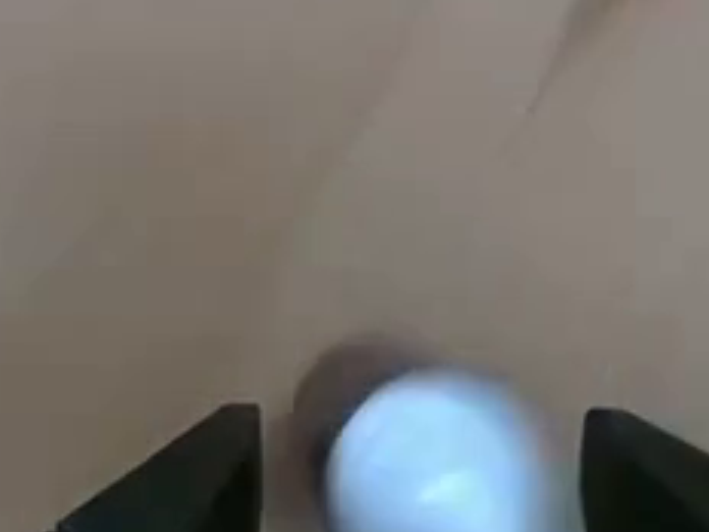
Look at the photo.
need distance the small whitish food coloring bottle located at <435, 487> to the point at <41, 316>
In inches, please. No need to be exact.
About 2 inches.

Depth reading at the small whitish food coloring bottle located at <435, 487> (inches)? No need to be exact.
4 inches, roughly.

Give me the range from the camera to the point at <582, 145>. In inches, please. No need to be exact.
Approximately 5 inches.

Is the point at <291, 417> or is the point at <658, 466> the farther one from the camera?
I think the point at <291, 417>.

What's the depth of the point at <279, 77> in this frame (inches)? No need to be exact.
It's 4 inches away.

